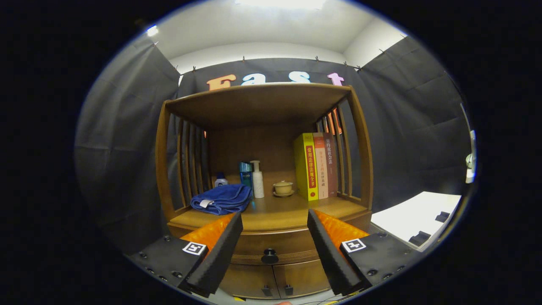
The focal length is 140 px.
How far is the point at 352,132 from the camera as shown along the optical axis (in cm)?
103.1

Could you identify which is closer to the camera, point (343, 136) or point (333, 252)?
point (333, 252)

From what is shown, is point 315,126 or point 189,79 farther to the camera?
point 189,79

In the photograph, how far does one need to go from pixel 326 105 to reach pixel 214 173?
0.646m

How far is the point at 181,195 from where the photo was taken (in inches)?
15.50

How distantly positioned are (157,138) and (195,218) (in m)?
0.303

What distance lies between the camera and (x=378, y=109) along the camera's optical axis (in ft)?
3.588

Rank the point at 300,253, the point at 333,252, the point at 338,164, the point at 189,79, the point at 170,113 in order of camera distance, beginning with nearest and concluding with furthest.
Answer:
the point at 333,252
the point at 300,253
the point at 170,113
the point at 338,164
the point at 189,79

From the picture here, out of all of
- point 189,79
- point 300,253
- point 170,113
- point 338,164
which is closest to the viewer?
point 300,253

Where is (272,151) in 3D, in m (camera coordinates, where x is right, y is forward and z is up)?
(-0.013, 0.696, 0.041)

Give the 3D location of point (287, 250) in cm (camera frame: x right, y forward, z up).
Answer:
(3.3, 27.9, -27.4)

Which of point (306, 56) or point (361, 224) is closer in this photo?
point (361, 224)

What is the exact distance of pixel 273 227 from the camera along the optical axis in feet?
0.992

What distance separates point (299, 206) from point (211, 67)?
5.957ft

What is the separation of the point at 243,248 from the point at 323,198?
362mm

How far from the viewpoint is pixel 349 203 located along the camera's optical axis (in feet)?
1.285

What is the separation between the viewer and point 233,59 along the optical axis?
1241 millimetres

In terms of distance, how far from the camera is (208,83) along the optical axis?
1.147 metres

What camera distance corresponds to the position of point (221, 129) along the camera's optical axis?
2.224 ft

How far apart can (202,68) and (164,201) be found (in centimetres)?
174.4

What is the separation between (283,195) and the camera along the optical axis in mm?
600

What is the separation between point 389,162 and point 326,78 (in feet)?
4.011

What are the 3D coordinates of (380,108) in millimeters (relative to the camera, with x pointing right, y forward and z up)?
(1140, 1066, 615)
